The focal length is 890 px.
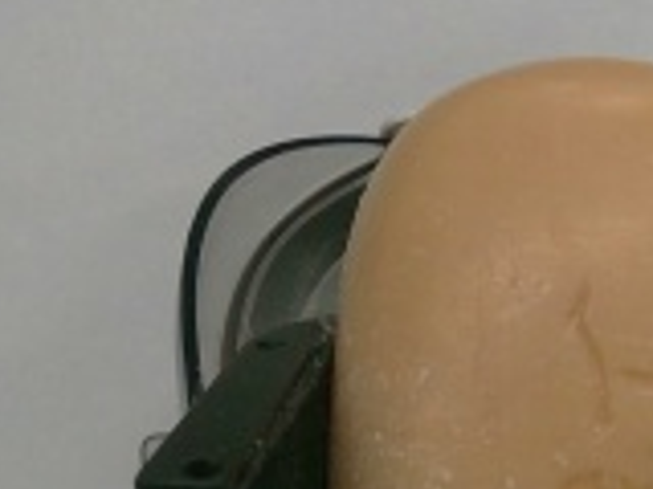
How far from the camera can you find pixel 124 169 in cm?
22.2

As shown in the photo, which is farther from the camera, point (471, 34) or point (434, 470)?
point (471, 34)

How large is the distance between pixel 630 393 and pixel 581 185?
0.070ft

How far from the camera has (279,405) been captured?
0.081 metres

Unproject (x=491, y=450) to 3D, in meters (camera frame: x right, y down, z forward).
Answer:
(0.014, 0.018, 0.074)

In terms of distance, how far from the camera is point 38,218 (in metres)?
0.219

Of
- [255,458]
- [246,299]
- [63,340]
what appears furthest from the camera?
[63,340]

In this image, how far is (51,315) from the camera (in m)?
0.205

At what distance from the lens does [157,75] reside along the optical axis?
23.5 centimetres

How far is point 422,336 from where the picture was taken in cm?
8.1

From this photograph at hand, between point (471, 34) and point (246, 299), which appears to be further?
point (471, 34)

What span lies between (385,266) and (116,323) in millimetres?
125

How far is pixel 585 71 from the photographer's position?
9.5 cm

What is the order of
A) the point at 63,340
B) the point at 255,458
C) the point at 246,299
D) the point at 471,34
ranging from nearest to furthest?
1. the point at 255,458
2. the point at 246,299
3. the point at 63,340
4. the point at 471,34

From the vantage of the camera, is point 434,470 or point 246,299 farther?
point 246,299

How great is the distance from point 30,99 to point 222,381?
0.168 metres

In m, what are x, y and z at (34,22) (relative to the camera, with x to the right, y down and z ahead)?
(-0.072, -0.056, 0.250)

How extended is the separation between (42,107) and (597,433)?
0.192 metres

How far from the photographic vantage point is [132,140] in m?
0.226

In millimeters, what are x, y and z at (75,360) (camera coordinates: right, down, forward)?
(-51, 25, 199)

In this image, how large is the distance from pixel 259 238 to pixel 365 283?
0.065m

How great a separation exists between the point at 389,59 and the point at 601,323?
159mm

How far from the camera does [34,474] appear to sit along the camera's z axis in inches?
7.37
